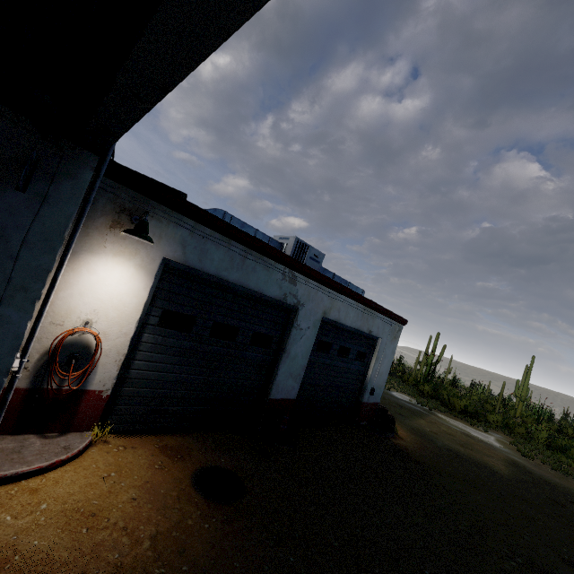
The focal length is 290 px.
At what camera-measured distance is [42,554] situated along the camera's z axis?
9.21ft

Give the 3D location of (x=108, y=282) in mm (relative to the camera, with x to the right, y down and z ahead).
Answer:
(-2774, -76, 4449)

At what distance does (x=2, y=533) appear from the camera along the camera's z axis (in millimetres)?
2861

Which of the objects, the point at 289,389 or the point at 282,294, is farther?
the point at 289,389

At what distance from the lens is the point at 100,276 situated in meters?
4.37

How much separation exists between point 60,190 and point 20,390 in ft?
9.40

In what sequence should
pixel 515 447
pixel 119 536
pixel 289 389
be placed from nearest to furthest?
pixel 119 536 → pixel 289 389 → pixel 515 447

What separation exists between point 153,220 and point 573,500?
1794cm

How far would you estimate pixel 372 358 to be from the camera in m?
10.5

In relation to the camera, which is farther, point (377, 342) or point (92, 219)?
point (377, 342)

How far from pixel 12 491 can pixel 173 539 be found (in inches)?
76.5

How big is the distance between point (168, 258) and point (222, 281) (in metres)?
1.20

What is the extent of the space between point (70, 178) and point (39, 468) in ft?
11.8

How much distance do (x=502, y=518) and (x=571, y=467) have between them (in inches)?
773

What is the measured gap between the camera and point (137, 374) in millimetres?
5137

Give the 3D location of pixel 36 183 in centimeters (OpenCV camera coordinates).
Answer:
(-268, -111, 307)

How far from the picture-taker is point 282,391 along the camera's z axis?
294 inches

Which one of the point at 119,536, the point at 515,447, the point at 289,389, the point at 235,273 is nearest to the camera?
the point at 119,536

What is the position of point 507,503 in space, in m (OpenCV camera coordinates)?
(6.55, 6.44, 8.53)

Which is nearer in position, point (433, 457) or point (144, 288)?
point (144, 288)

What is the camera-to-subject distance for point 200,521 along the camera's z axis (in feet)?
12.7

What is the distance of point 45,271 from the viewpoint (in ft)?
10.6

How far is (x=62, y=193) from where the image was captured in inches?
127
